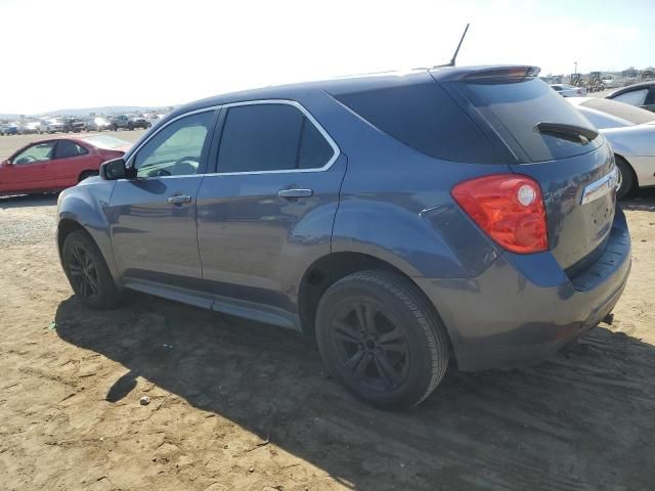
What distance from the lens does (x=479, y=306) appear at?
245cm

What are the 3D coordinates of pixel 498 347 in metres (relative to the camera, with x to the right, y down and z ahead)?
(0.82, 0.49, 2.52)

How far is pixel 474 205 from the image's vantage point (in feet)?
7.89

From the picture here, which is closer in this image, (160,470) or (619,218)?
(160,470)

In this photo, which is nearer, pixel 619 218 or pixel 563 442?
pixel 563 442

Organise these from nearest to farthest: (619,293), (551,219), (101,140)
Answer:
(551,219) < (619,293) < (101,140)

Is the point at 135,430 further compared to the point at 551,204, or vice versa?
the point at 135,430

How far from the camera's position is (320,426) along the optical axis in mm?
2889

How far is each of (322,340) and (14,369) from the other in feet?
8.00

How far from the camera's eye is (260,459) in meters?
2.66

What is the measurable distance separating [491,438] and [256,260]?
168cm

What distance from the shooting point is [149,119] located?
66.4 metres

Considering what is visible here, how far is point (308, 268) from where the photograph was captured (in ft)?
9.91

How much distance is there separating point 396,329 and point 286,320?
834mm

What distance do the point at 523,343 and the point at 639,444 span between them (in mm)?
768

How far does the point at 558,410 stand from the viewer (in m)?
2.85

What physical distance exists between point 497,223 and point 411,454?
121cm

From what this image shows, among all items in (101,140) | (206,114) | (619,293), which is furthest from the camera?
(101,140)

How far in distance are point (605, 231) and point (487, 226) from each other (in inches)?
39.9

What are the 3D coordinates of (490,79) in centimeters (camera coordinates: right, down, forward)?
(87, -89, 280)

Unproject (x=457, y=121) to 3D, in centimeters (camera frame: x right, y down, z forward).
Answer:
(64, -61, 258)

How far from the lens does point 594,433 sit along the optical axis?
2.64 metres

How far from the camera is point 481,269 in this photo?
2410 mm
